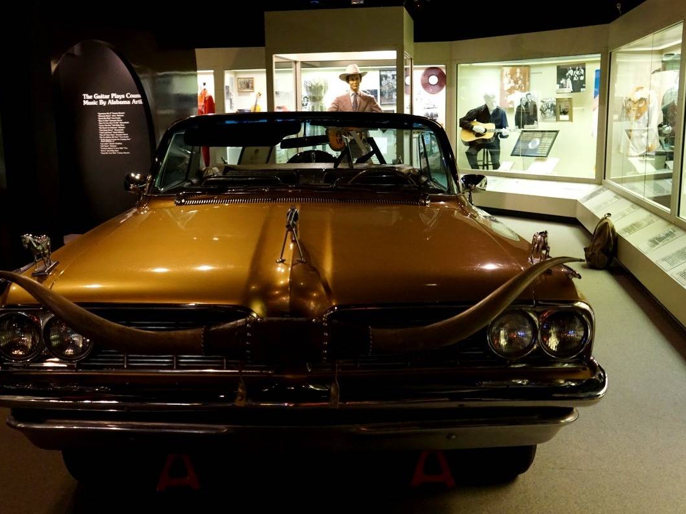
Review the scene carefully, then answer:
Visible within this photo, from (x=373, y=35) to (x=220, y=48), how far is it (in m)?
3.11

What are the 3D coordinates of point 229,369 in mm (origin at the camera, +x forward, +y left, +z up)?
(2263, 363, -360)

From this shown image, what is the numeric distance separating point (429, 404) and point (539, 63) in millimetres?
10511

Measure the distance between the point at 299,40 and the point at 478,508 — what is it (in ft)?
27.8

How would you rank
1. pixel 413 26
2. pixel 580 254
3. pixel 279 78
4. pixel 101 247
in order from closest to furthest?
pixel 101 247 → pixel 580 254 → pixel 279 78 → pixel 413 26

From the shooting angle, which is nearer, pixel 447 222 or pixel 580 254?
pixel 447 222

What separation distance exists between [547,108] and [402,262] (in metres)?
10.1

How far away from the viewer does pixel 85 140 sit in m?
10.3

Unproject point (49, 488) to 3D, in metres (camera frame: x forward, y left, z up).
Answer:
(3.01, 1.25, -0.99)

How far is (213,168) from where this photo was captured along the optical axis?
4167mm

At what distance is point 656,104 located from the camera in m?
8.07

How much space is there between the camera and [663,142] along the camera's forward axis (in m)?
7.55

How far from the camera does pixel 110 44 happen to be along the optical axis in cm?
816

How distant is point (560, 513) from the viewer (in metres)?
2.84

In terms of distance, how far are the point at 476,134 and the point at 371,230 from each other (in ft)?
33.4

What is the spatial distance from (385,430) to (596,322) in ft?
12.5

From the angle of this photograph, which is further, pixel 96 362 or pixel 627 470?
pixel 627 470

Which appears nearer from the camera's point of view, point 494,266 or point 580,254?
point 494,266

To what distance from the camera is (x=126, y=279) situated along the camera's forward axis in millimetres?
2366

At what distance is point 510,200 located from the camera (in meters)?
11.6

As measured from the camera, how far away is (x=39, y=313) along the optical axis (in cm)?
233

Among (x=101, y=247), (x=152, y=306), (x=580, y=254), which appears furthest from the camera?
(x=580, y=254)

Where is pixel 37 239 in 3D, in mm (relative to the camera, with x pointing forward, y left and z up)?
(2589, 1121, 63)
